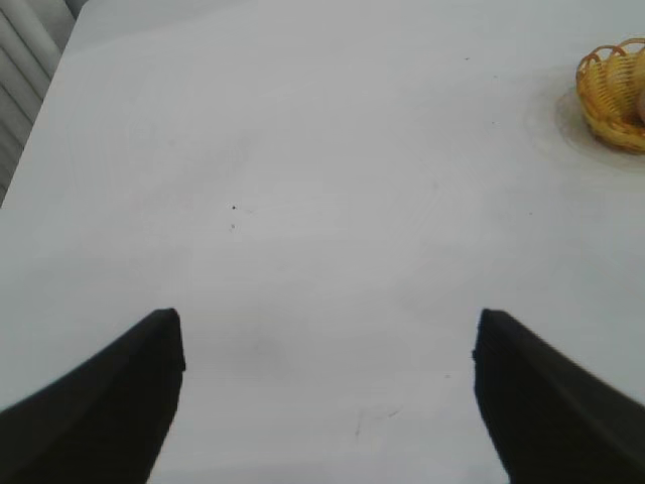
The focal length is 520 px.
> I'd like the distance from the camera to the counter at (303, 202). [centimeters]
44.4 centimeters.
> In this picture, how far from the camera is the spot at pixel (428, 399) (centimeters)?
34.4 centimeters.
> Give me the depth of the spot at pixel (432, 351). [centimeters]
36.1 centimeters.
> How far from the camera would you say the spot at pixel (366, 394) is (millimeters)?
349 millimeters.
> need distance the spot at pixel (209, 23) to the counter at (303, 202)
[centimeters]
32.0 centimeters.
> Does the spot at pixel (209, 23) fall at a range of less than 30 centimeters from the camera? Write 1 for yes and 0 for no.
0
